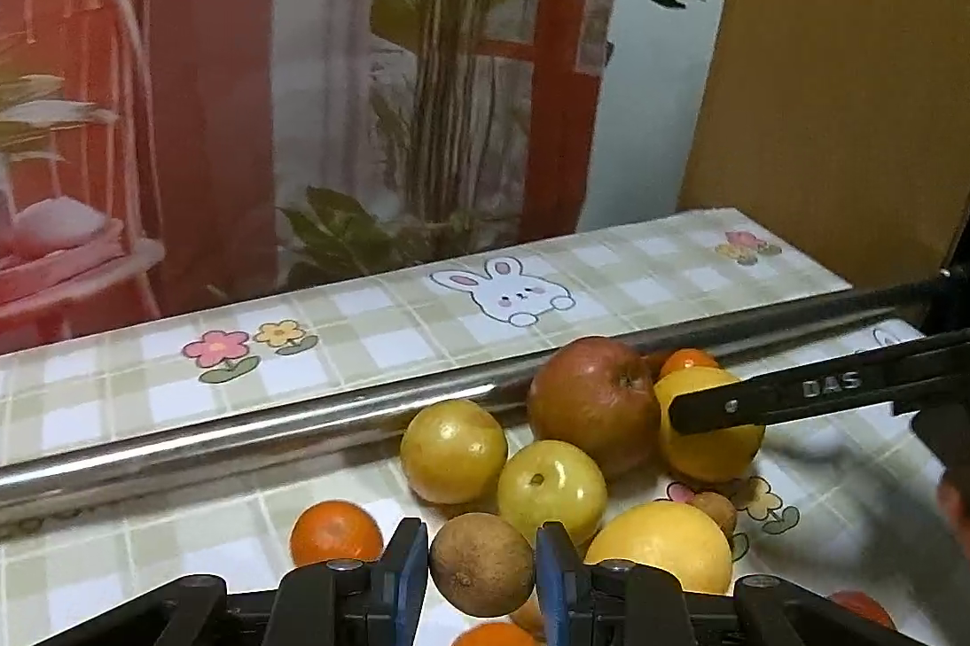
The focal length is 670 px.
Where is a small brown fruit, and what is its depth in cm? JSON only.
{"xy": [482, 560], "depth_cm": 13.2}
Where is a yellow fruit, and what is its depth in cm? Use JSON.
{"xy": [669, 536], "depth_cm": 22.7}
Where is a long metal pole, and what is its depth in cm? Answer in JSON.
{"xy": [162, 456], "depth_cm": 25.6}
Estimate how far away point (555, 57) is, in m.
0.606
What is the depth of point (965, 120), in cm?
44.4
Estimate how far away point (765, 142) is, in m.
0.553
